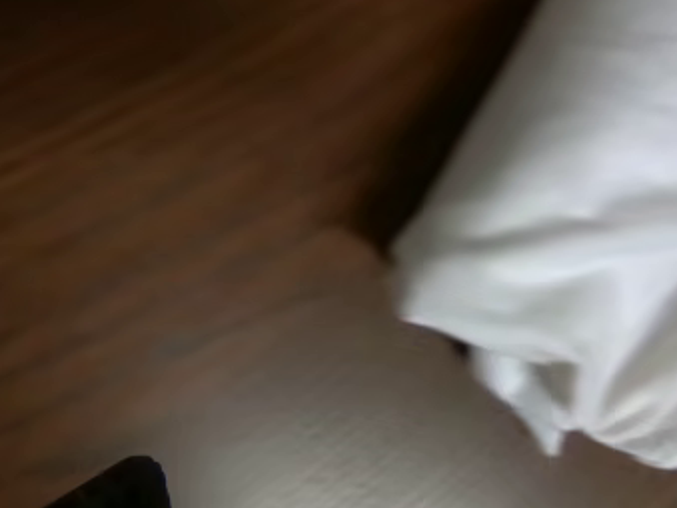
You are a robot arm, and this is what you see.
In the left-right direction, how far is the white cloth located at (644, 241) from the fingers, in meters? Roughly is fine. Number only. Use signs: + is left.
-0.07
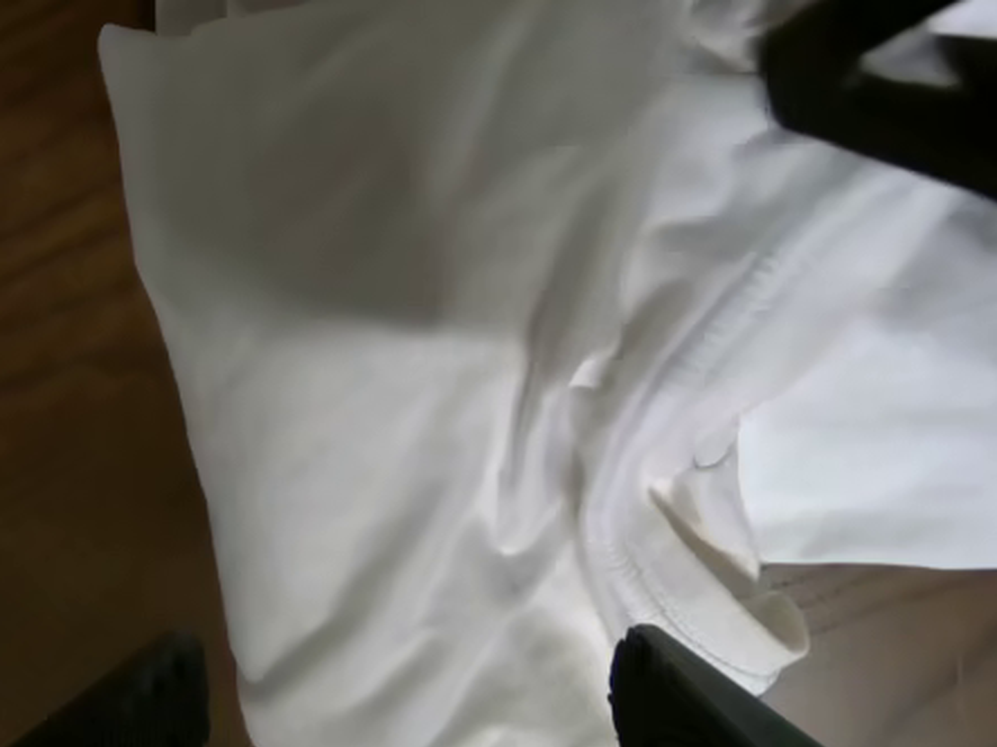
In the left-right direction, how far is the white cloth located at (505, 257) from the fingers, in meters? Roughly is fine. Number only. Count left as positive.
-0.02
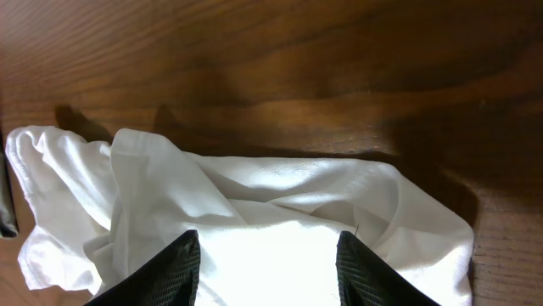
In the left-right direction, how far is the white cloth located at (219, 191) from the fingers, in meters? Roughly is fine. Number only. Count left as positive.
+0.03
